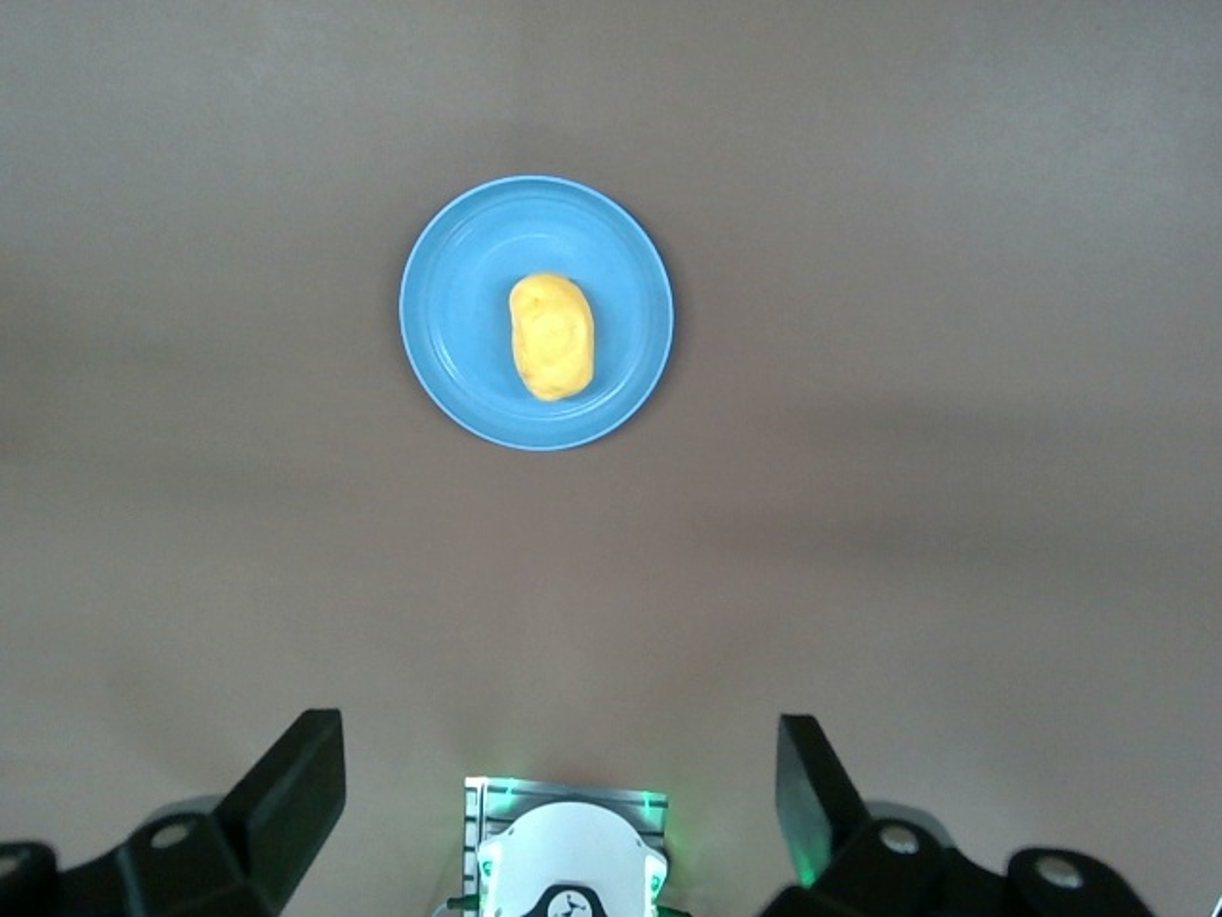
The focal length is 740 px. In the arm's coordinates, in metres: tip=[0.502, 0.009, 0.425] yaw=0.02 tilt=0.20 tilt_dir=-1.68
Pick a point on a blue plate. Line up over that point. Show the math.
Blue plate: pixel (516, 228)
Going straight down, the gripper lands at: (609, 368)
Error right in the picture ≈ -0.066 m
Error up in the picture ≈ 0.102 m
Picture right, in the arm's axes = (cos(yaw), sin(yaw)) = (cos(0.02), sin(0.02)) = (1.000, 0.020)
Picture up, in the arm's axes = (-sin(yaw), cos(yaw)) = (-0.020, 1.000)
Move = error right * picture right + error up * picture up = -0.066 * (1.000, 0.020) + 0.102 * (-0.020, 1.000) = (-0.068, 0.101) m
Target = tip + move = (0.502, 0.009) + (-0.068, 0.101) = (0.434, 0.110) m
Length of the move = sqrt((-0.068)^2 + 0.101^2) = 0.122 m
Lined up to begin with (within 0.02 m)? 0.122 >= 0.02, so no
